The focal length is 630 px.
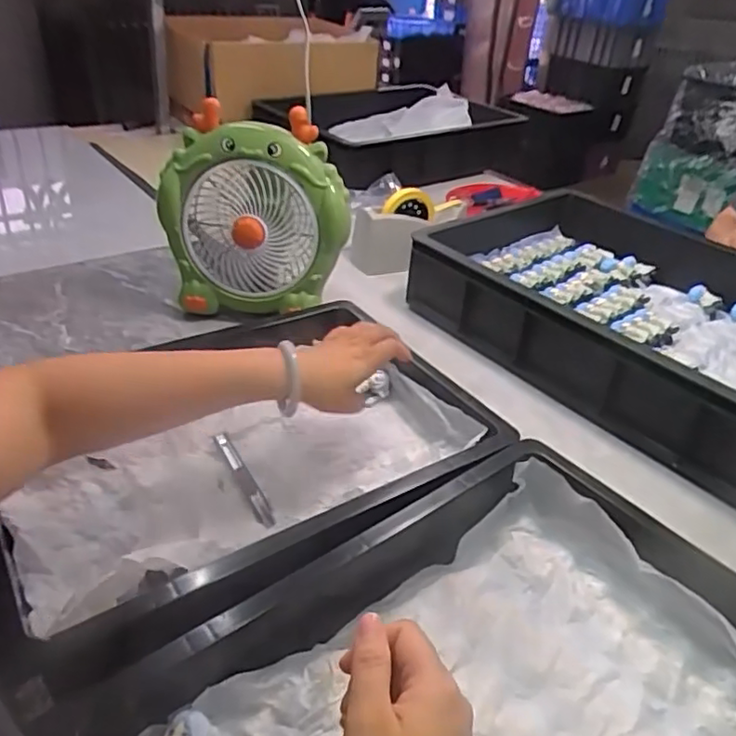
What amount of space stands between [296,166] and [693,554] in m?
0.596

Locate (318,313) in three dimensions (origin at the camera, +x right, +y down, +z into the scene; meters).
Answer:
(-0.060, -0.066, 0.761)

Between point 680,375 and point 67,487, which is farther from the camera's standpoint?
point 680,375

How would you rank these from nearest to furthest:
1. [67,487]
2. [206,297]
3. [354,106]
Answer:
[67,487]
[206,297]
[354,106]

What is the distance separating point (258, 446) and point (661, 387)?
438mm

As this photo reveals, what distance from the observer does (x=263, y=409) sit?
65.3 cm

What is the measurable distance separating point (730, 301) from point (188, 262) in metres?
0.811

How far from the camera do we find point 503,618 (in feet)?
1.631

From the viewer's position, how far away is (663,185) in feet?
7.417

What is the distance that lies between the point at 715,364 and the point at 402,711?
0.722 m

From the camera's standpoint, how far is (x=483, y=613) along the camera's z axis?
49.9cm

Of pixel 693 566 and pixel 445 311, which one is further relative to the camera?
pixel 445 311

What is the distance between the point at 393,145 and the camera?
4.162ft

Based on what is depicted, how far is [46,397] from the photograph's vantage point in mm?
422

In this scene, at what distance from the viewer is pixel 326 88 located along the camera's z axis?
1642 mm

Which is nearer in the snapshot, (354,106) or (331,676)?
(331,676)

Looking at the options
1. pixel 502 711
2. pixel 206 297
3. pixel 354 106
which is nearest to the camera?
pixel 502 711

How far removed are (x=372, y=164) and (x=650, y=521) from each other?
37.04 inches

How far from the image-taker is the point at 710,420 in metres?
0.656

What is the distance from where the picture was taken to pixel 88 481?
22.25 inches

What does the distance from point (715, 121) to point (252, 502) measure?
2072mm

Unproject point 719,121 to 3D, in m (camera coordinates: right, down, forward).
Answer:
(1.107, -0.777, 1.974)

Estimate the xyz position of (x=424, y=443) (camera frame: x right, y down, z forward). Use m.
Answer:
(0.058, 0.079, 0.650)
